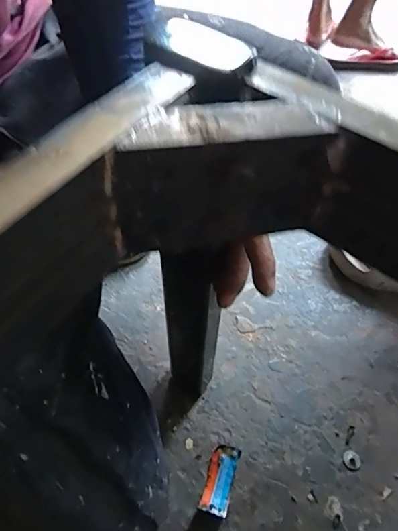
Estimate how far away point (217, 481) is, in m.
0.469
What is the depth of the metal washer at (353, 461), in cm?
50.0
